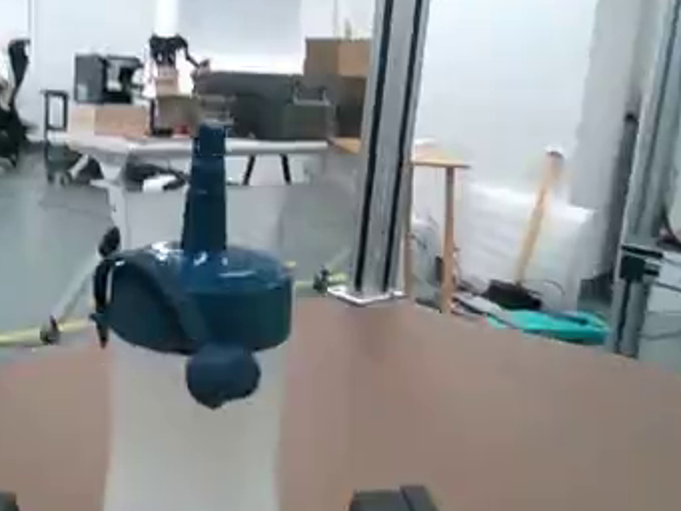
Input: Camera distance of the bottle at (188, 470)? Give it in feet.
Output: 0.7 ft
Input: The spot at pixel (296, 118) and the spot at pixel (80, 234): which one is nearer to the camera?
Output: The spot at pixel (296, 118)
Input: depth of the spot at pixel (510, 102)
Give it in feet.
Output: 12.0 ft
